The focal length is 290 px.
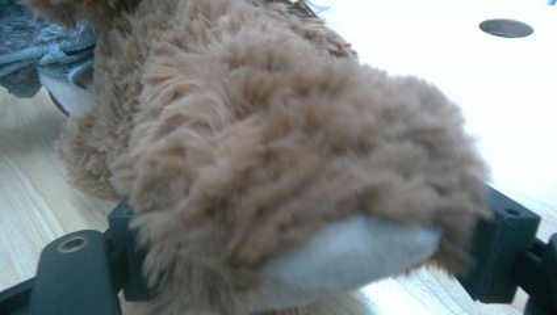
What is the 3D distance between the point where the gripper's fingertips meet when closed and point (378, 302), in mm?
78

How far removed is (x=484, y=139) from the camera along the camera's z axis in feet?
0.66

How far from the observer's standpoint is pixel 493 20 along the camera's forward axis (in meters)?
0.33

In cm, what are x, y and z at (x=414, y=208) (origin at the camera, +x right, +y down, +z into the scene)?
(3.2, 1.2, 6.6)

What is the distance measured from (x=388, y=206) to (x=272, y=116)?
3.4 centimetres

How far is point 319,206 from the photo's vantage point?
63 mm

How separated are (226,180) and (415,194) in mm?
44

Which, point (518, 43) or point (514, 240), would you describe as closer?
point (514, 240)

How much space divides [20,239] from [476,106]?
1.110 feet

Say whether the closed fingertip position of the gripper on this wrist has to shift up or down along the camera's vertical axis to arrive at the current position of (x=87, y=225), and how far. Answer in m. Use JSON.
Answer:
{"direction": "down", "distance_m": 0.037}

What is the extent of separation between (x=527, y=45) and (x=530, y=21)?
63 millimetres

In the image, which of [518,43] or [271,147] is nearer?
[271,147]

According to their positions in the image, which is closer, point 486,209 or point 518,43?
point 486,209

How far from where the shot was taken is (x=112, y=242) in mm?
72

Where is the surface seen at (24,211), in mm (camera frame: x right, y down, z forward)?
(-174, 38, 195)

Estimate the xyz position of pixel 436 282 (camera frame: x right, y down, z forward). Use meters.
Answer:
(0.078, 0.062, 0.140)

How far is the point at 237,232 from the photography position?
0.202 feet

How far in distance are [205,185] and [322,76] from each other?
4.0 centimetres

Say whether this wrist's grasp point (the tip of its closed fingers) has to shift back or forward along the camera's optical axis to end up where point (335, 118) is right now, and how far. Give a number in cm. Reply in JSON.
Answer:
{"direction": "back", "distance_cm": 4.3}

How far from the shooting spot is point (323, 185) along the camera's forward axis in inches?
2.55

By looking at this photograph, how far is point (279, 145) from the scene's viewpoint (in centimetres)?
6.7

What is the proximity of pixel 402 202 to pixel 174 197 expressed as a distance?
5.2cm

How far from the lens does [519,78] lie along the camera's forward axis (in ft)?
0.82

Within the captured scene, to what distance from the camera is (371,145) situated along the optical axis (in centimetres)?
6.9

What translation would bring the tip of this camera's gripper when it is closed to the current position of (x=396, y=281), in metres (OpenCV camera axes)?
(0.050, 0.056, 0.030)
